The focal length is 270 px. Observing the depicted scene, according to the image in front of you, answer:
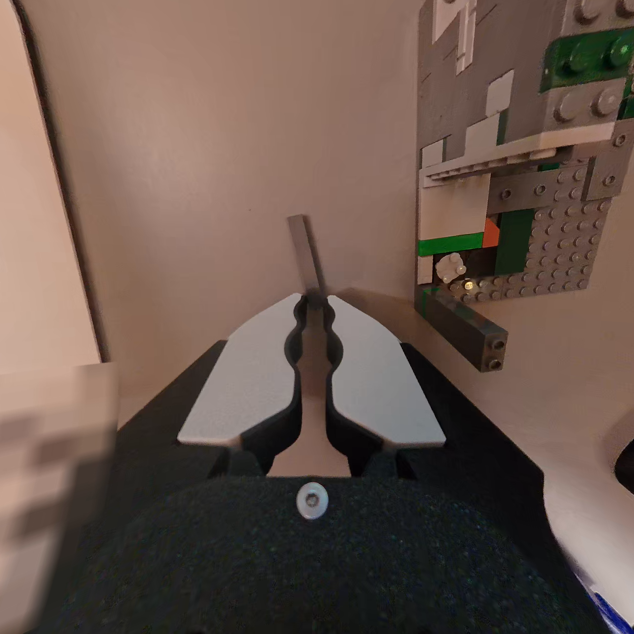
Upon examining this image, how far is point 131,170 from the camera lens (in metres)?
0.123

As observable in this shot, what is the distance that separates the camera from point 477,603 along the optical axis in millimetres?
38

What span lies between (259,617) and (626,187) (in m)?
0.218

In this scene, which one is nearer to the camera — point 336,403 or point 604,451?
point 336,403

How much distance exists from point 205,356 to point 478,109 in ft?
0.372

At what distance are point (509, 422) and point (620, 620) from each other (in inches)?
12.08

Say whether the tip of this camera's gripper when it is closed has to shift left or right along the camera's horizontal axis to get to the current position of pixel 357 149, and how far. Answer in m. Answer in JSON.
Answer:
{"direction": "right", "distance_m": 0.020}

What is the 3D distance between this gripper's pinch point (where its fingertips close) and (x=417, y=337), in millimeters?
69

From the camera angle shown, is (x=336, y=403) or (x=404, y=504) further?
(x=336, y=403)

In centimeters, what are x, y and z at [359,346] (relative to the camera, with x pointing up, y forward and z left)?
(-1.0, 9.3, -1.5)

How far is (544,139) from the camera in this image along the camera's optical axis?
6.0 centimetres

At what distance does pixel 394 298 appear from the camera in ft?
0.501

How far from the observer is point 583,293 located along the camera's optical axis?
0.156 m

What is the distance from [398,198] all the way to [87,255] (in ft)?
0.529

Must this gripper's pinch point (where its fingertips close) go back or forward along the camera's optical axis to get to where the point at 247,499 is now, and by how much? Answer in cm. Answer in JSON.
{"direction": "back", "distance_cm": 9.5}

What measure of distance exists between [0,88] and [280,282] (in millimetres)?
135

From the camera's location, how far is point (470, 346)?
0.331 ft

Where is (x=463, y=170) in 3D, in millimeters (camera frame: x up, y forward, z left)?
(52, 94, -52)

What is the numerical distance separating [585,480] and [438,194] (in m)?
0.270

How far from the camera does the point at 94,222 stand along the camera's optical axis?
5.16 inches

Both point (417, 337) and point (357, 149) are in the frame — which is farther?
point (417, 337)

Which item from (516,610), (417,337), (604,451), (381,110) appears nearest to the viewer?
(516,610)

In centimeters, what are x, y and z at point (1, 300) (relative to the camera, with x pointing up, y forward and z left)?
(0.9, 13.9, 16.6)

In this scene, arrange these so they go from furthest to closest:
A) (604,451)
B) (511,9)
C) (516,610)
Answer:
(604,451)
(511,9)
(516,610)

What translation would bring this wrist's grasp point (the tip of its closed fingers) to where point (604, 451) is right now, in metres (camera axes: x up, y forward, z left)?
(-0.114, 0.064, -0.225)

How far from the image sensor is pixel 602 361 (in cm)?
17.4

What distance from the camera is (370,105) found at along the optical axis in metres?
0.118
